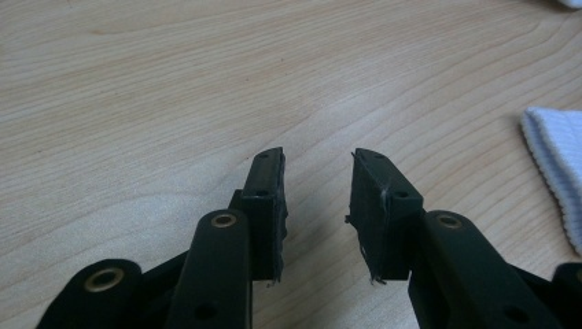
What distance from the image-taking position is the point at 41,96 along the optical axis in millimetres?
138

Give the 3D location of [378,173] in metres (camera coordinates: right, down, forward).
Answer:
(0.025, 0.002, 0.085)

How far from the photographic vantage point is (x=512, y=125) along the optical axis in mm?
149

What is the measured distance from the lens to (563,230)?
0.127m

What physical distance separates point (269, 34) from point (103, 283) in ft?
0.475

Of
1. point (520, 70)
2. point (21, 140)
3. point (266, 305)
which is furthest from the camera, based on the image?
point (520, 70)

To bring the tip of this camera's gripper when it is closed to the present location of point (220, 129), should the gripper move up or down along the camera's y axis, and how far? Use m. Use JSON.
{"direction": "up", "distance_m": 0.024}

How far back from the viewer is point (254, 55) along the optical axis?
157mm

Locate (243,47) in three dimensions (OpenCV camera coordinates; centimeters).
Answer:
(-2.5, -6.3, 15.9)

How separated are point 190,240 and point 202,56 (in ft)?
0.310

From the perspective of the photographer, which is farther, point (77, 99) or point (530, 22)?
point (530, 22)

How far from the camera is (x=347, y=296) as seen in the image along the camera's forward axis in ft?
0.363

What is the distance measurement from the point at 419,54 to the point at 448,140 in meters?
0.055

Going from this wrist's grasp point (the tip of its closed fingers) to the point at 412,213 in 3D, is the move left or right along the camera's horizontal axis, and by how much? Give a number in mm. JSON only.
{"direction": "right", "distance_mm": 21}

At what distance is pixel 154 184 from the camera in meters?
0.124

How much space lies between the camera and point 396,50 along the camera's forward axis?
166 millimetres

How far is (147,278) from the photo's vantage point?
6.4 cm

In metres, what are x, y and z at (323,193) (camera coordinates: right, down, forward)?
(0.014, 0.012, 0.127)

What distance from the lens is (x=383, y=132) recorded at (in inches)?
5.61

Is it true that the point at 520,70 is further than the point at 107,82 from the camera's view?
Yes

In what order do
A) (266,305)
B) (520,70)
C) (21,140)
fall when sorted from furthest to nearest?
1. (520,70)
2. (21,140)
3. (266,305)

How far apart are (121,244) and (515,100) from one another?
0.199 meters

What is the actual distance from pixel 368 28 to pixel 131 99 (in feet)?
0.438

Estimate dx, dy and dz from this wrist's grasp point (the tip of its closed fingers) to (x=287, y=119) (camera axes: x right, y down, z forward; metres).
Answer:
(-0.011, -0.029, 0.028)

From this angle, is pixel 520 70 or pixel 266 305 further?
pixel 520 70

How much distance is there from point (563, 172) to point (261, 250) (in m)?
0.141

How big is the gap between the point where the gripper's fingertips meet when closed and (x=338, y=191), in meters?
0.019
